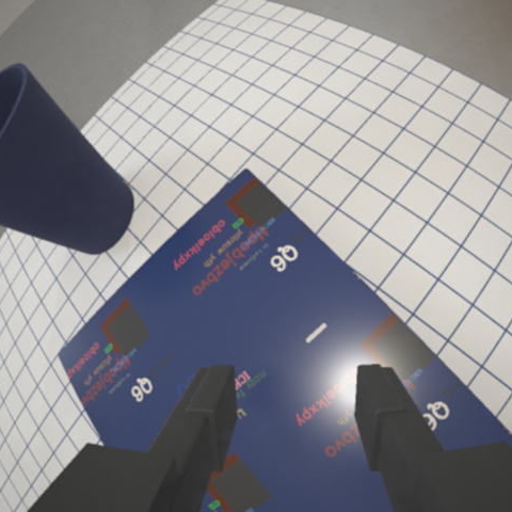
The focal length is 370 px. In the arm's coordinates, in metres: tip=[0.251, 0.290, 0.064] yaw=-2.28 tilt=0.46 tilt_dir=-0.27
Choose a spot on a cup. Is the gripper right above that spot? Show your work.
Cup: pixel (31, 169)
Going straight down, the gripper lands at: (306, 390)
Offset right in the image ≈ -0.110 m
Offset up in the image ≈ 0.086 m
Image right, in the arm's axes = (cos(yaw), sin(yaw)) = (cos(-2.28), sin(-2.28)) = (-0.651, -0.759)
Image up, in the arm's axes = (-sin(yaw), cos(yaw)) = (0.759, -0.651)
Move = offset right · image right + offset up · image up = -0.110 · (-0.651, -0.759) + 0.086 · (0.759, -0.651) = (0.137, 0.028) m
Target = tip + move = (0.251, 0.290) + (0.137, 0.028) = (0.388, 0.318) m
Distance to move = √(0.137² + 0.028²) = 0.140 m
Lined up (within 0.02 m)? 0.140 ≥ 0.02, so no
